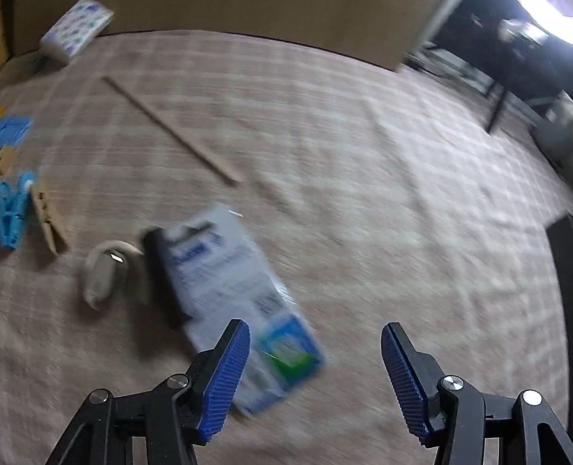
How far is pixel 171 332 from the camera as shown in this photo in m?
0.134

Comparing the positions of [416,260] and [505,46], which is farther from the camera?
[505,46]

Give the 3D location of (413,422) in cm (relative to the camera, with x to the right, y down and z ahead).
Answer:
(3.6, 5.6, 6.4)

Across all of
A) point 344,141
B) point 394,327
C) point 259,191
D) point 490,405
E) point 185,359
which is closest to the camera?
point 490,405

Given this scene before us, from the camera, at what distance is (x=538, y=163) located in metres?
0.373

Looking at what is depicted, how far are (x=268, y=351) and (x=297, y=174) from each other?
11.9 cm

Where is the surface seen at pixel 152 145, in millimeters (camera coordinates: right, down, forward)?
(-96, -63, 181)

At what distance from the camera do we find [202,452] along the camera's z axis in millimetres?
108

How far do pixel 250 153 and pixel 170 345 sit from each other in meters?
0.135

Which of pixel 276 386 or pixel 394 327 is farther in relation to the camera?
pixel 276 386

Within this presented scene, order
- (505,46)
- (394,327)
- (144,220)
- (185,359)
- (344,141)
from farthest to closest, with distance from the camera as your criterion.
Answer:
(505,46)
(344,141)
(144,220)
(185,359)
(394,327)

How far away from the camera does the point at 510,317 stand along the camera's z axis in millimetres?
192

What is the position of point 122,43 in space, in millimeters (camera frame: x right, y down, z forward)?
(-191, -216, 231)

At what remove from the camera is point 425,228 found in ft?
0.681

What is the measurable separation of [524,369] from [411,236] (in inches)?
6.96

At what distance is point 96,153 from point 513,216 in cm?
41.5

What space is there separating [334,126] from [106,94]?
20.7 centimetres

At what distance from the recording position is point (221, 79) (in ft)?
0.748

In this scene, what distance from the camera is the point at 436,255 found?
0.198m

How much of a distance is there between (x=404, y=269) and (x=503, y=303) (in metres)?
0.121

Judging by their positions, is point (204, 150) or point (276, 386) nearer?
point (276, 386)

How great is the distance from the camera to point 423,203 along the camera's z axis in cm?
21.8

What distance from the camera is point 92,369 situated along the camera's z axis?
113mm
